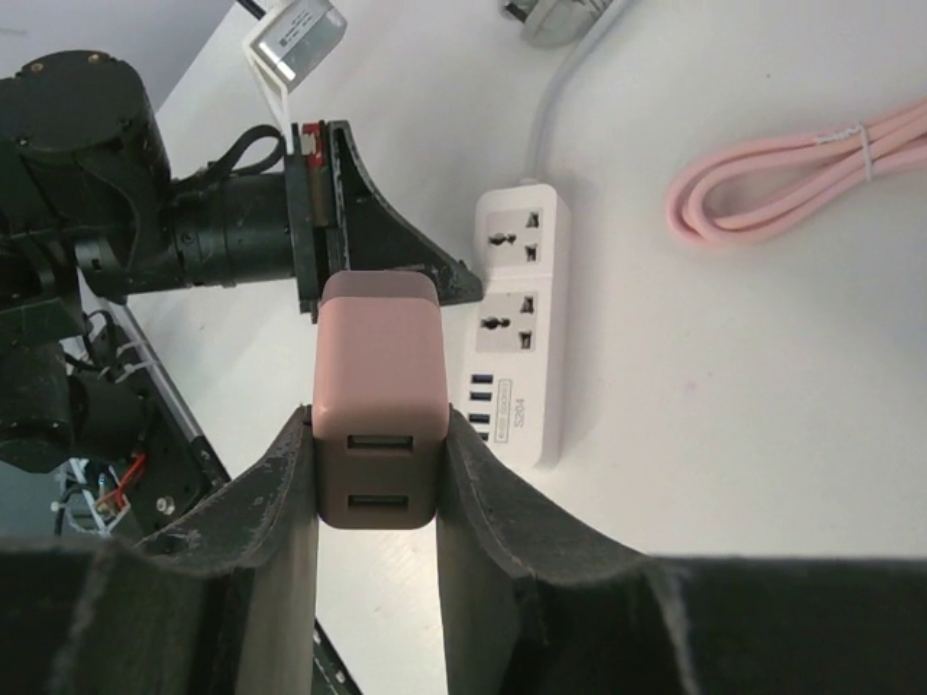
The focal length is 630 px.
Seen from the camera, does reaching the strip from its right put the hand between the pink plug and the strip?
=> no
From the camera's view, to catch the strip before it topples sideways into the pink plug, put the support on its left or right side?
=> left
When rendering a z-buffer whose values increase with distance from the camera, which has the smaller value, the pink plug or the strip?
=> the pink plug
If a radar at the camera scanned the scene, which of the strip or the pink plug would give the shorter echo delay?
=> the pink plug
